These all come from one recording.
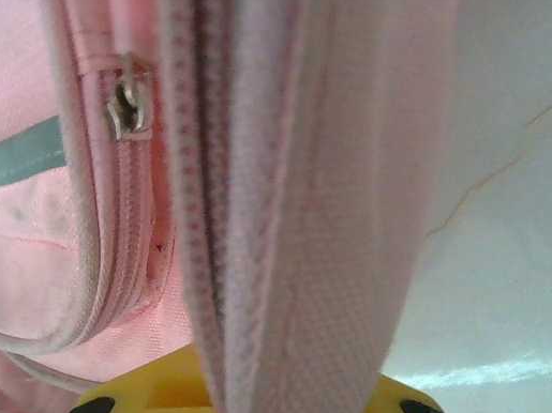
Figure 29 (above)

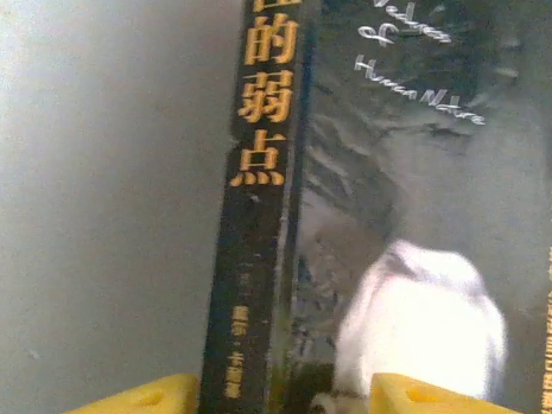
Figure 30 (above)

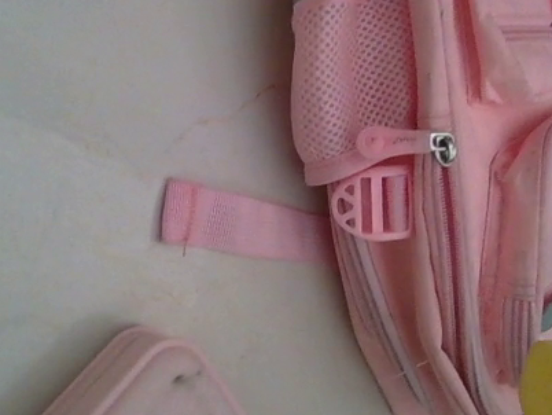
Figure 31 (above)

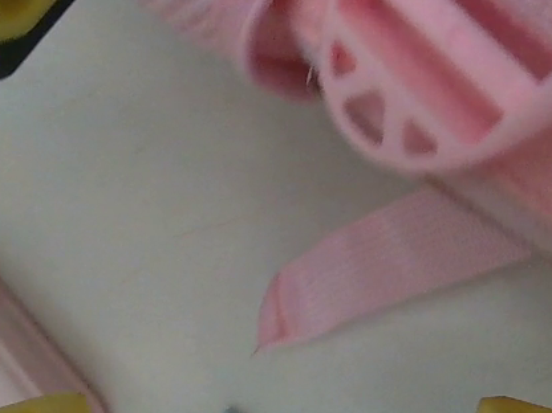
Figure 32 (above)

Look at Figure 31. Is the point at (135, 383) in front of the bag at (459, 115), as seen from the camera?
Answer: Yes.
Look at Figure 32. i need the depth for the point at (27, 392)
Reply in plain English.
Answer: Looks like 0.195 metres.
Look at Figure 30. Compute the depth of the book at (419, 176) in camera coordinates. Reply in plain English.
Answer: That's 0.106 metres.
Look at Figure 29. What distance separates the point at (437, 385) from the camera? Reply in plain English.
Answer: Roughly 0.187 metres.
